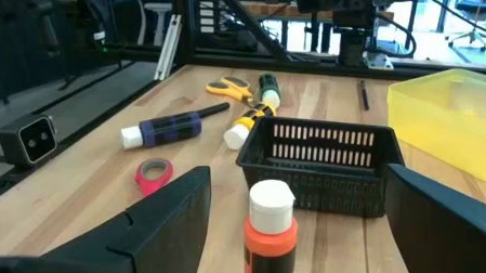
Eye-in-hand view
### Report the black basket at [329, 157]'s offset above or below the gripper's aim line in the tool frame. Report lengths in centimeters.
Down 12.4 centimeters

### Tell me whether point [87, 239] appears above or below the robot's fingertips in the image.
Below

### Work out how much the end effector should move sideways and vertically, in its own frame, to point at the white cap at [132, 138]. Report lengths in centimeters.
Left 17.8 centimeters and down 10.9 centimeters

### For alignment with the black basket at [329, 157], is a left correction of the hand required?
No

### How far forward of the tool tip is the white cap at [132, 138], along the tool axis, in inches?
11.8 inches

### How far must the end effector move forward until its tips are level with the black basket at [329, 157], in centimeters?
27.7 centimeters

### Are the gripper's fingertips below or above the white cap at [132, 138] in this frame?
Below

